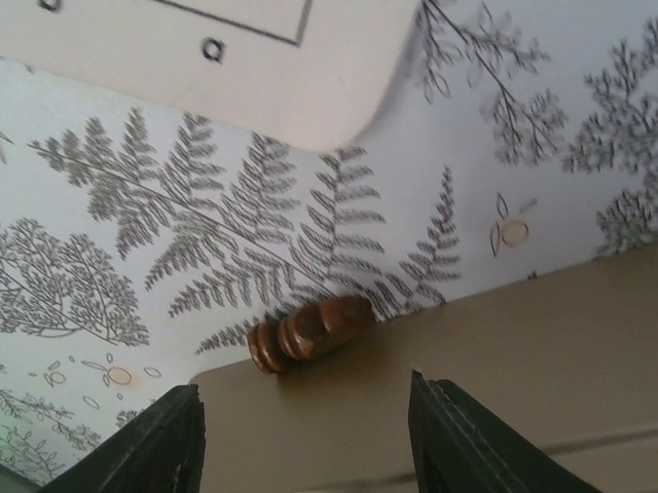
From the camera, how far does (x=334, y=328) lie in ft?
0.426

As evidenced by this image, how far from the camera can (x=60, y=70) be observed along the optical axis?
0.104 m

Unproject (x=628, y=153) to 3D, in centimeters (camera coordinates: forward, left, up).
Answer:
(11.2, -7.4, 2.3)

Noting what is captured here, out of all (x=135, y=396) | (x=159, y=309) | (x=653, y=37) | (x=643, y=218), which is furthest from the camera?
(x=135, y=396)

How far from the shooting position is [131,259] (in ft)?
0.440

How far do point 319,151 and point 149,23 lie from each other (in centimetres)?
4.9

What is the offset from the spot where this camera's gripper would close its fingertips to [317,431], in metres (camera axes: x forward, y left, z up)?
(0.022, 0.000, -0.015)

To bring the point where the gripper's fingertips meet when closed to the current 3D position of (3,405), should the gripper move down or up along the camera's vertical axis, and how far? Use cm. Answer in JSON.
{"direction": "down", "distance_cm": 3.1}

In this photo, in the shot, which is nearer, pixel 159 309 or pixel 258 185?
pixel 258 185

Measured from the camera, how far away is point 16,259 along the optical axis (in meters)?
0.136

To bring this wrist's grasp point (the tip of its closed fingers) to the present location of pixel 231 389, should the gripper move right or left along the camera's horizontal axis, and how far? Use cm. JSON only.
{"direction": "left", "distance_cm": 2.9}

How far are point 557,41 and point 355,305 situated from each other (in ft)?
0.275

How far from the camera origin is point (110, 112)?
0.110 meters

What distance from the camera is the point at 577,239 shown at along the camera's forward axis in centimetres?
12.5

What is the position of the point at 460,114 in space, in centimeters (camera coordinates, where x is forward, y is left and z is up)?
(10.8, -3.2, 3.2)

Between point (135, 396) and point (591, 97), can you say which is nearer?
point (591, 97)

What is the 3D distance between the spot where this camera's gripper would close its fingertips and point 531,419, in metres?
0.047

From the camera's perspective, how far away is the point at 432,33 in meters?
0.099

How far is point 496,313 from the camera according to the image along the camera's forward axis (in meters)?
0.126

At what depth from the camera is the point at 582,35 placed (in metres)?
0.099

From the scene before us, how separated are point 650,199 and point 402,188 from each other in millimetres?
64

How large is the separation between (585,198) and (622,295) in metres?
0.026

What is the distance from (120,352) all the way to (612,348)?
15.1 cm

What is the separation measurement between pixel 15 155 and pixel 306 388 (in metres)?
0.106

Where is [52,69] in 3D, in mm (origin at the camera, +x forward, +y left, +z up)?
(104, 67, 43)

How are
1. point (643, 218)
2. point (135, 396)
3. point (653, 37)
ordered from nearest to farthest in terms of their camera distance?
point (653, 37) → point (643, 218) → point (135, 396)
